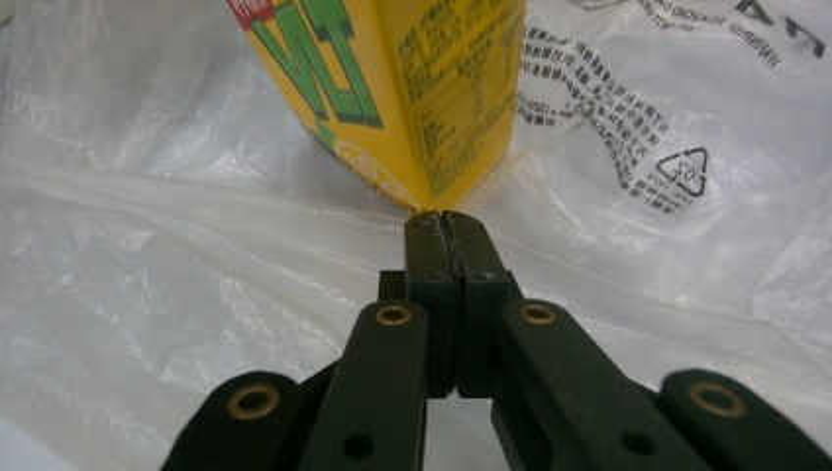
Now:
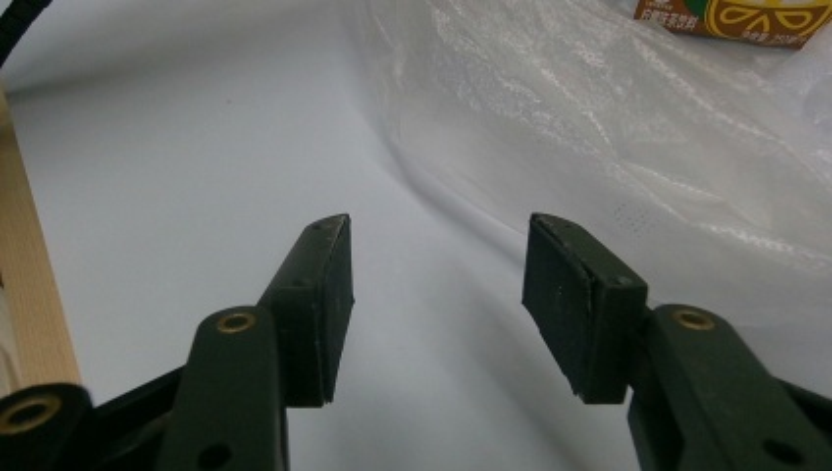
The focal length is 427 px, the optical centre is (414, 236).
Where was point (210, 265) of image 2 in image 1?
out of view
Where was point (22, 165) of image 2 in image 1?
out of view
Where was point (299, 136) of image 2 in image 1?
out of view
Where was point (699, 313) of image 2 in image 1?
on the gripper
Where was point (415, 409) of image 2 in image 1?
out of view
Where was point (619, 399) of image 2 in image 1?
on the gripper
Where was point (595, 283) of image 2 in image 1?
on the gripper
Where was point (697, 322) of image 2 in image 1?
on the gripper
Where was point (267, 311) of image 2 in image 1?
on the gripper
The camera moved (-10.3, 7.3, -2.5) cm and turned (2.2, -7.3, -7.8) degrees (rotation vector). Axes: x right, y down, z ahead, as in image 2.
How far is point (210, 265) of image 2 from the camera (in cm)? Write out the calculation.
Same point in image 1: out of view, so can't triangulate
Depth ≈ 17.4 cm
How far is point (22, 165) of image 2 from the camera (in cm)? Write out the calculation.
Same point in image 1: out of view, so can't triangulate
Depth ≈ 23.7 cm
